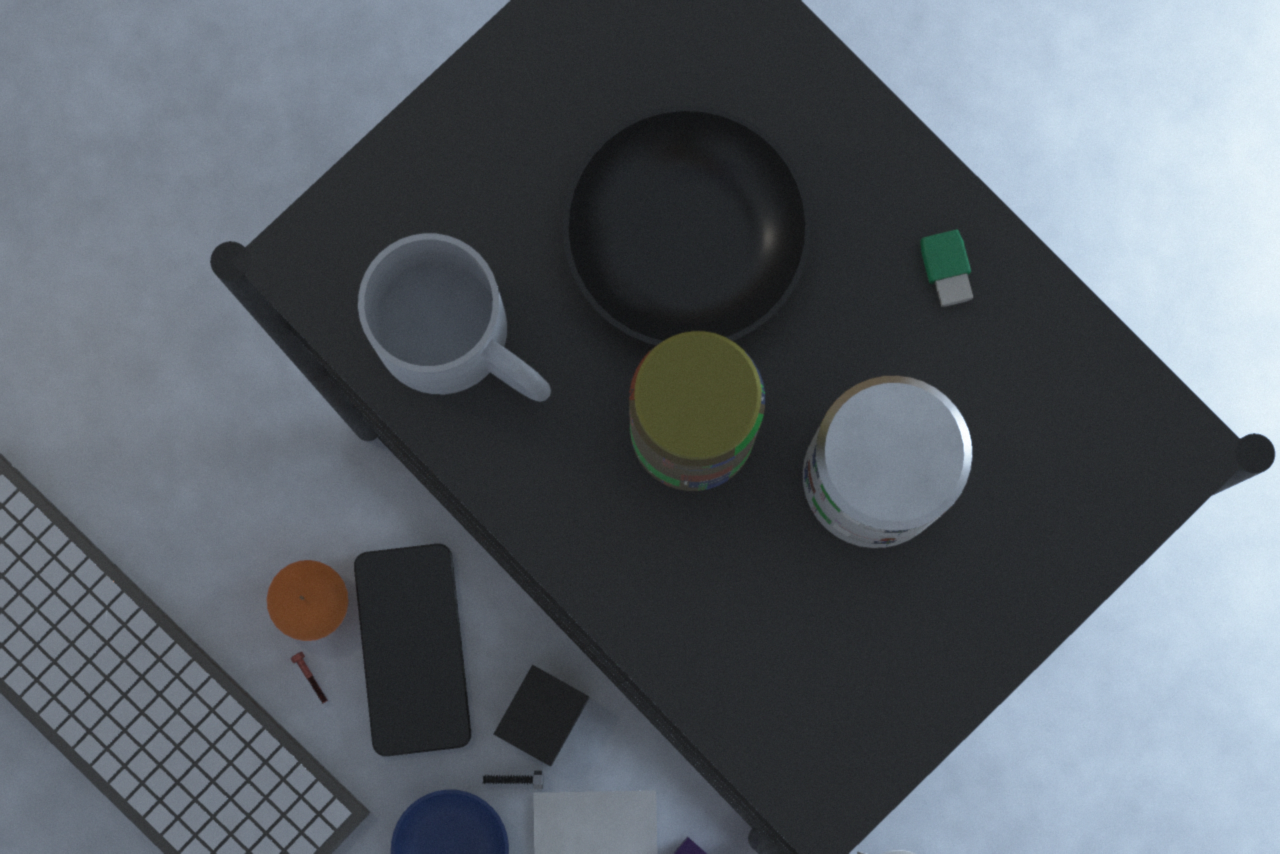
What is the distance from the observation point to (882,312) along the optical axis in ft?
4.447

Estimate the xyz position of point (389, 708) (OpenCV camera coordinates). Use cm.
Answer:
(-19.2, 21.6, 200.6)

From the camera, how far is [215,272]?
1.358 m

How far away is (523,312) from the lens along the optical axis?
4.447 ft

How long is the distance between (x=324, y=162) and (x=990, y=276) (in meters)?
0.842

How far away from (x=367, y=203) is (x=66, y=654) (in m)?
0.763

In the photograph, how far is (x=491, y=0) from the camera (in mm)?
2085

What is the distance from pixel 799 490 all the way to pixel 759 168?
167mm

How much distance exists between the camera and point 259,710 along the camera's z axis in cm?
200.0

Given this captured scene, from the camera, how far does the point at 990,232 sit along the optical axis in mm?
1361

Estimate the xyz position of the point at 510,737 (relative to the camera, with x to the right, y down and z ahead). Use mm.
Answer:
(-98, 235, 1975)

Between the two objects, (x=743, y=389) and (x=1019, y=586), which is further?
(x=1019, y=586)

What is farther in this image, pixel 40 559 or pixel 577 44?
pixel 40 559

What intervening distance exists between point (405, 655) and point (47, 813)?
0.299 metres

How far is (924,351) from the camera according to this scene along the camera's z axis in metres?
1.353

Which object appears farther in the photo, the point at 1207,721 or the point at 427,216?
the point at 1207,721

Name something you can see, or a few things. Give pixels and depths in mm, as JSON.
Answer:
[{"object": "bolt", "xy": [308, 675], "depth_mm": 2010}, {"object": "block", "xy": [541, 715], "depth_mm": 1977}]

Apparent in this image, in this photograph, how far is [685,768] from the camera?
2.008 m
